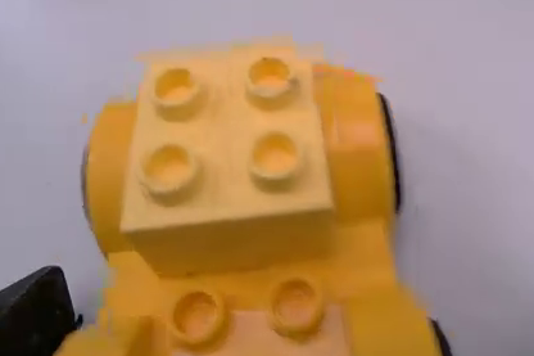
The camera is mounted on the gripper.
The Euclidean distance from the gripper fingertips to the pale yellow brick at (239, 139) is 3.5cm.
Using the gripper's own axes, the move from the fingertips to the car at (352, 238) is 0.6cm to the right, 1.5cm up and 0.2cm back.
